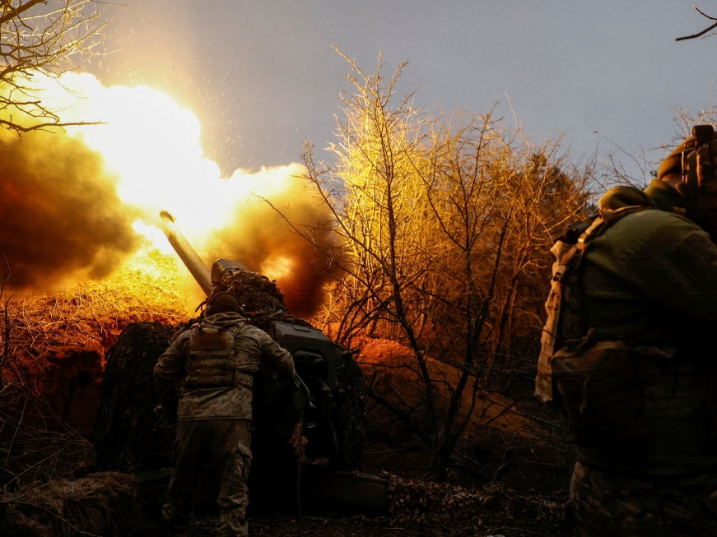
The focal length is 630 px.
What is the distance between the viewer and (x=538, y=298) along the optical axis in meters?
14.9

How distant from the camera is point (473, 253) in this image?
14888 mm

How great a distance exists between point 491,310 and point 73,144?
980 cm

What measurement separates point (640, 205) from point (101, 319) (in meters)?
12.1

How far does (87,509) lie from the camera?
202 inches

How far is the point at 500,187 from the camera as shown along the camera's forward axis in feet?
35.9

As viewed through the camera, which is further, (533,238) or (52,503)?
(533,238)

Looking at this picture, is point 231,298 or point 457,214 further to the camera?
point 457,214

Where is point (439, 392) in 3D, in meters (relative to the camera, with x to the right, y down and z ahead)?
(1.34, 2.05, 10.26)

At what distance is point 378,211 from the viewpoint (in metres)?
11.2

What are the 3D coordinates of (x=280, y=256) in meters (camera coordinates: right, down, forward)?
(-1.96, -0.32, 16.18)

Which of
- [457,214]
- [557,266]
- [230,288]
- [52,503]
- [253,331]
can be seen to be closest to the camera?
[557,266]

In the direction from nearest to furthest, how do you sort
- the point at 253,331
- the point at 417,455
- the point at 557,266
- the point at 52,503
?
1. the point at 557,266
2. the point at 52,503
3. the point at 253,331
4. the point at 417,455

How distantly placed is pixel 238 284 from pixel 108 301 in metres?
7.25

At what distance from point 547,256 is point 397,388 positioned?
14.4ft

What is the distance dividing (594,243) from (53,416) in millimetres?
9022

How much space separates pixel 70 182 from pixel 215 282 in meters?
7.37

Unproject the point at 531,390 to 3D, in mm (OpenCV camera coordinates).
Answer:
(2751, 1938, 9758)

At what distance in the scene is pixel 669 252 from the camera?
6.56 feet

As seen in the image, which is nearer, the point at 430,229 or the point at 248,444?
the point at 248,444

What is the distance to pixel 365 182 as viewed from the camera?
1163 cm

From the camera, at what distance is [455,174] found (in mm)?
13777

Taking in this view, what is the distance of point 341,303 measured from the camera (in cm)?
1413
